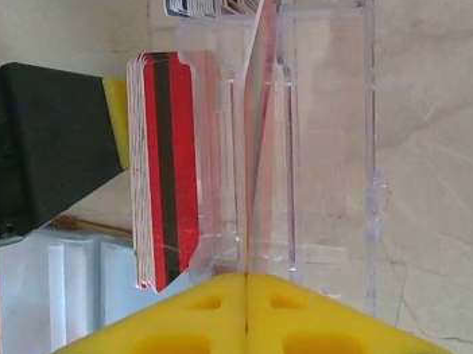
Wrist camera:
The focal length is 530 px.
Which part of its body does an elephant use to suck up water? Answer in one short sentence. An elephant uses its trunk to suck up water.
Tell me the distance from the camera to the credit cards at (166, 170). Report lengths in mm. 194
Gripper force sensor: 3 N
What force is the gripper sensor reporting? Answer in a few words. 3 N
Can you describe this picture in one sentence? Yellow gripper fingers reach over a clear plastic organizer with a stack of cards in it, on a beige marble-like surface.
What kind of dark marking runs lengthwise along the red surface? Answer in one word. Stripe
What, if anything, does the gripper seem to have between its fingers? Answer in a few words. A thin, card-like item
